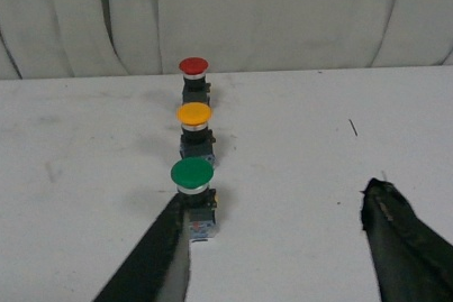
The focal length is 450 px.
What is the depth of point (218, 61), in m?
0.695
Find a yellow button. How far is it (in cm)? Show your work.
Pixel: (193, 112)
Edges: (177, 113), (211, 113)
Size in the image = 211 - 177 = 34 px
Actual size ~ 3.7 cm
Depth = focal length * actual size / size in the image = 450 * 3.7 / 34 = 49.0 cm
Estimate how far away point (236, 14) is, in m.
0.641
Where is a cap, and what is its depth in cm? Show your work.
Pixel: (191, 172)
Edges: (171, 175), (211, 175)
Size in the image = 211 - 171 = 40 px
Actual size ~ 3.6 cm
Depth = focal length * actual size / size in the image = 450 * 3.6 / 40 = 40.5 cm
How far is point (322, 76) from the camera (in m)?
0.691
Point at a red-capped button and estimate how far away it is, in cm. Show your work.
Pixel: (191, 65)
Edges: (179, 66), (207, 66)
Size in the image = 207 - 179 = 28 px
Actual size ~ 3.6 cm
Depth = focal length * actual size / size in the image = 450 * 3.6 / 28 = 57.9 cm
